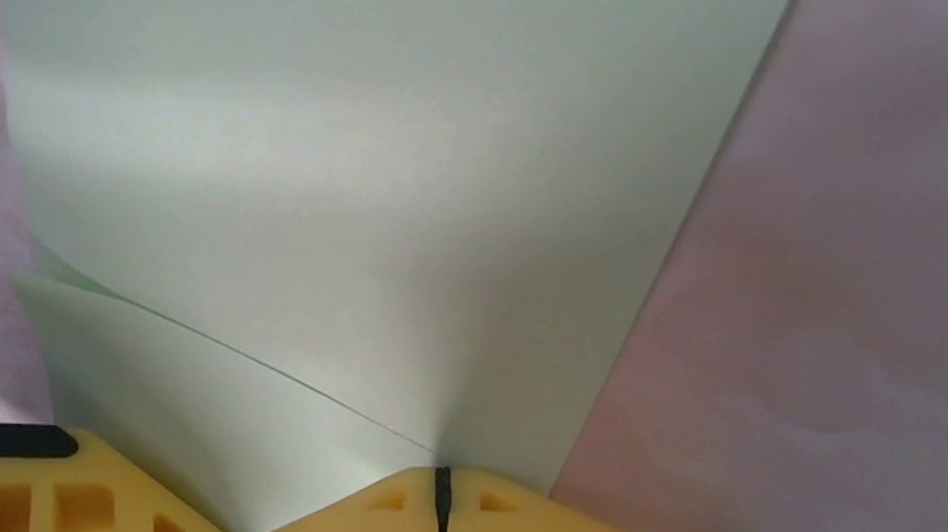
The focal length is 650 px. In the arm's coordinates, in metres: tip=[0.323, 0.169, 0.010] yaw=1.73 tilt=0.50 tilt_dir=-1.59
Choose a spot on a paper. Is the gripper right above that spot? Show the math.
Paper: at (378, 120)
Where the gripper would land: (452, 496)
Gap right in the picture ~ -0.010 m
Gap up in the picture ~ 0.054 m
Picture right, in the arm's axes = (cos(yaw), sin(yaw)) = (cos(1.73), sin(1.73)) = (-0.159, 0.987)
Picture up, in the arm's axes = (-sin(yaw), cos(yaw)) = (-0.987, -0.159)
Move = gap right * picture right + gap up * picture up = -0.010 * (-0.159, 0.987) + 0.054 * (-0.987, -0.159) = (-0.052, -0.018) m
Goal = tip + move = (0.323, 0.169) + (-0.052, -0.018) = (0.271, 0.151) m
Length of the move = sqrt((-0.052)**2 + (-0.018)**2) = 0.055 m
Lined up (within 0.02 m)? 0.055 >= 0.02, so no
